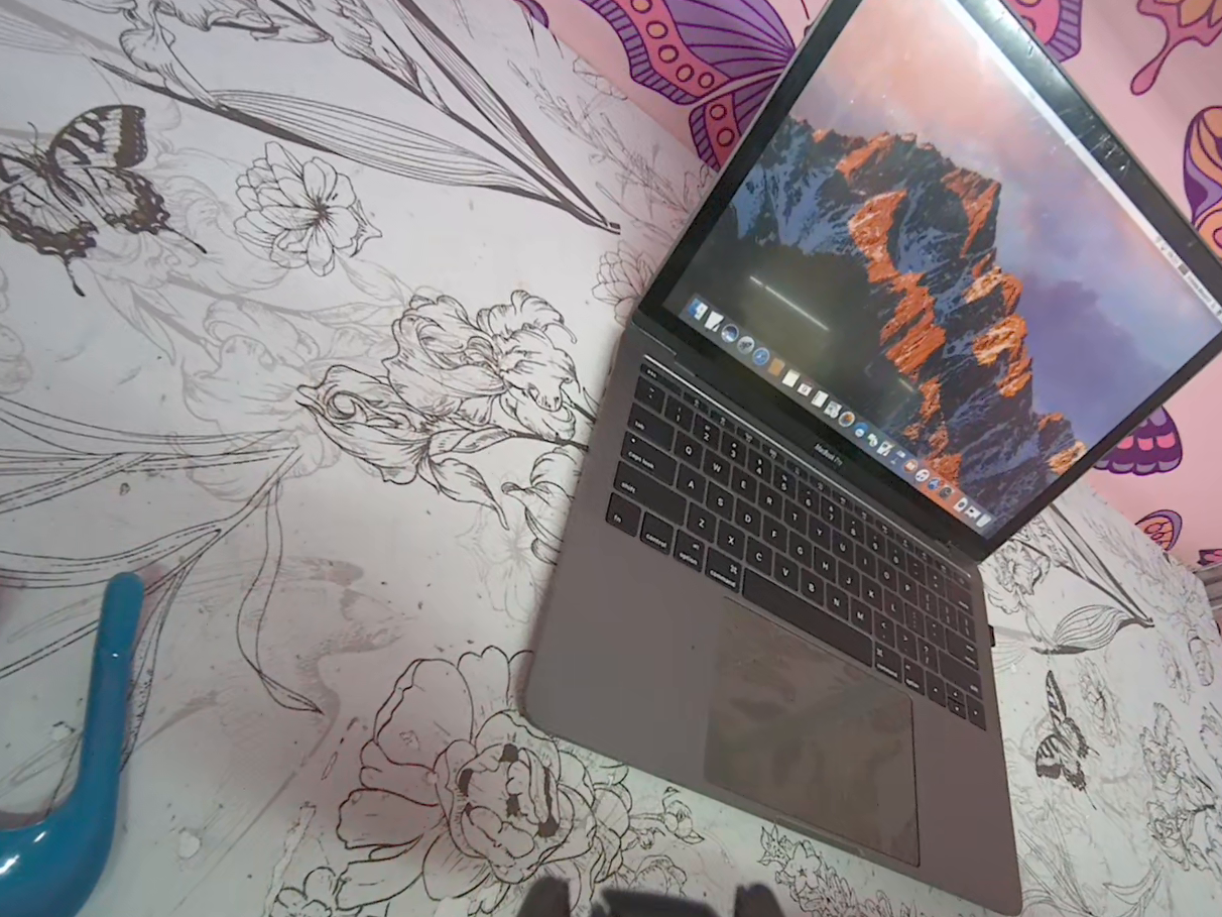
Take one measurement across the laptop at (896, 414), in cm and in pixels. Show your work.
Physical size ≈ 35.0 cm
Edges: (742, 807), (1042, 47)
Size in pixels = sqrt((1042 - 742)^2 + (807 - 47)^2) = 817 px
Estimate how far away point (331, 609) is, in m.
0.238
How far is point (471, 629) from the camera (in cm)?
26.4
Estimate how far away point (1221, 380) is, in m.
0.614
